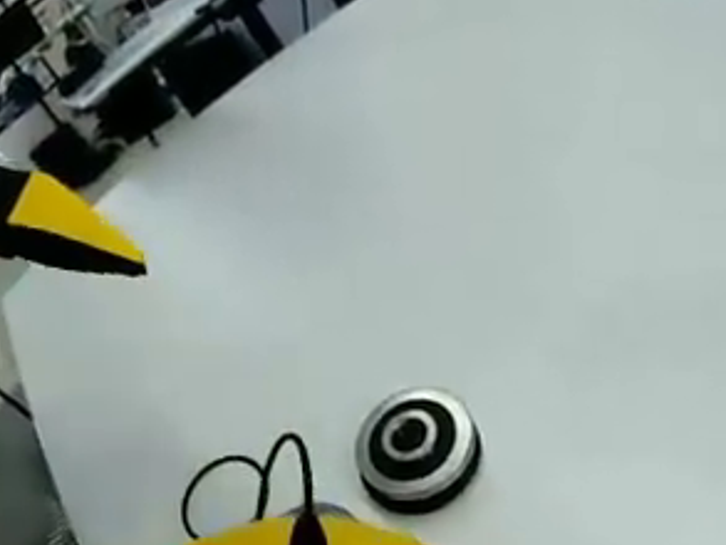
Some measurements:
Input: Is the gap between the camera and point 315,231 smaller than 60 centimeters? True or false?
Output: true
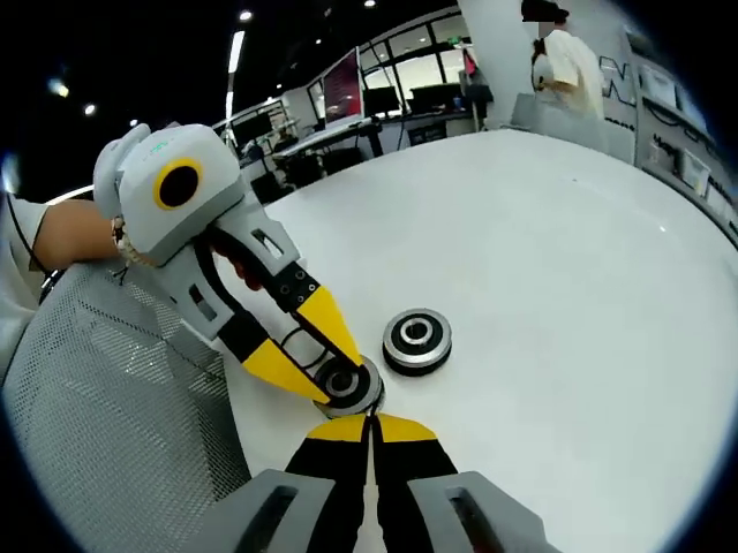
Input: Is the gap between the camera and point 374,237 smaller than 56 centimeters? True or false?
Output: true
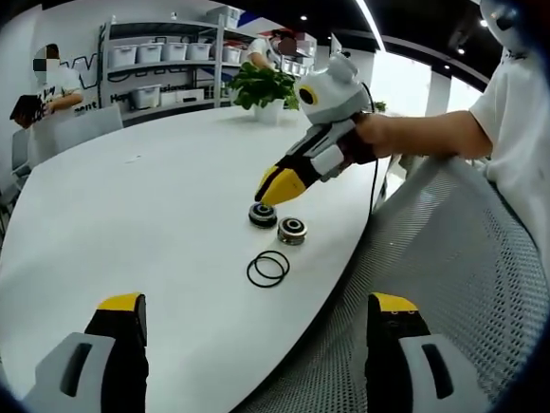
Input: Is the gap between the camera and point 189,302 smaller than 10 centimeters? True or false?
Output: false
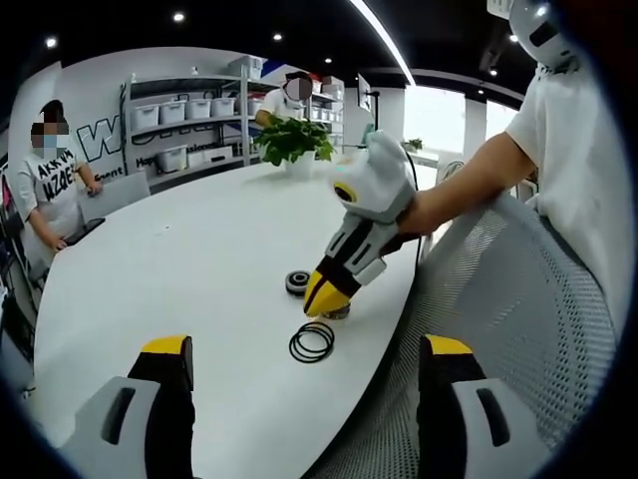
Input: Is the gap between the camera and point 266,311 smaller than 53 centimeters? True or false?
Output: true
